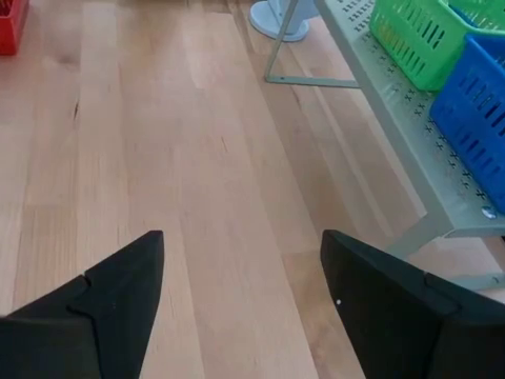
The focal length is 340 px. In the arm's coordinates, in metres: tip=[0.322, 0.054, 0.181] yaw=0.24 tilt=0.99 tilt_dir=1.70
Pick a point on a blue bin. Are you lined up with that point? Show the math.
Blue bin: at (493, 121)
Where the gripper would land, going straight down: (186, 355)
Error right in the picture ≈ 0.160 m
Error up in the picture ≈ 0.101 m
Picture right, in the arm's axes = (cos(yaw), sin(yaw)) = (cos(0.24), sin(0.24)) = (0.971, 0.238)
Picture up, in the arm's axes = (-sin(yaw), cos(yaw)) = (-0.238, 0.971)
Move = error right × picture right + error up × picture up = 0.160 × (0.971, 0.238) + 0.101 × (-0.238, 0.971) = (0.131, 0.136) m
Goal = tip + move = (0.322, 0.054) + (0.131, 0.136) = (0.453, 0.190) m
Length of the move = √(0.131² + 0.136²) = 0.189 m
Lined up (within 0.02 m)? 0.189 ≥ 0.02, so no
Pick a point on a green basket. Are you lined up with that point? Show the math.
Green basket: at (419, 30)
Where the gripper would land, going straight down: (186, 355)
Error right in the picture ≈ 0.147 m
Error up in the picture ≈ 0.196 m
Picture right, in the arm's axes = (cos(yaw), sin(yaw)) = (cos(0.24), sin(0.24)) = (0.971, 0.238)
Picture up, in the arm's axes = (-sin(yaw), cos(yaw)) = (-0.238, 0.971)
Move = error right × picture right + error up × picture up = 0.147 × (0.971, 0.238) + 0.196 × (-0.238, 0.971) = (0.096, 0.225) m
Goal = tip + move = (0.322, 0.054) + (0.096, 0.225) = (0.418, 0.279) m
Length of the move = √(0.096² + 0.225²) = 0.245 m
Lined up (within 0.02 m)? 0.245 ≥ 0.02, so no
